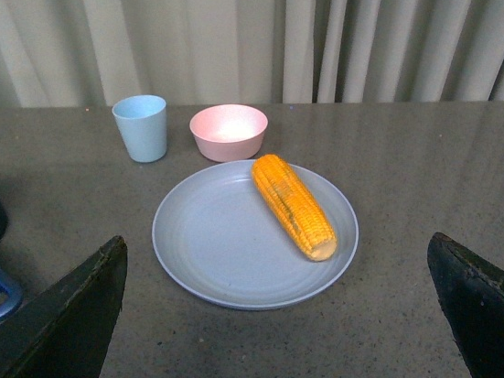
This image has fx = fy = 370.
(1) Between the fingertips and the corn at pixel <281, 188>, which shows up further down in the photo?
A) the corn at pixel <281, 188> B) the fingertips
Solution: B)
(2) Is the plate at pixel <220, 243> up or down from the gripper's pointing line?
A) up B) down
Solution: B)
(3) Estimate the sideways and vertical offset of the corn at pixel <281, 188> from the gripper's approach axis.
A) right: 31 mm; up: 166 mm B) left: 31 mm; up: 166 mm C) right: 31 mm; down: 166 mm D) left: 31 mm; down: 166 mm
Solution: C)
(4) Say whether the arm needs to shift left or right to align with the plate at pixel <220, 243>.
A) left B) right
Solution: A)
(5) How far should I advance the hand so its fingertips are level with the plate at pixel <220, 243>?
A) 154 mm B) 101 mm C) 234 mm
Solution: C)
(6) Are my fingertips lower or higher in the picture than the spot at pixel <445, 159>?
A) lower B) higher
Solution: A)
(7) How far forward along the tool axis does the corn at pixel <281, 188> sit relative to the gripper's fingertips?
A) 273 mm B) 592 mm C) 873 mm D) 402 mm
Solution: A)
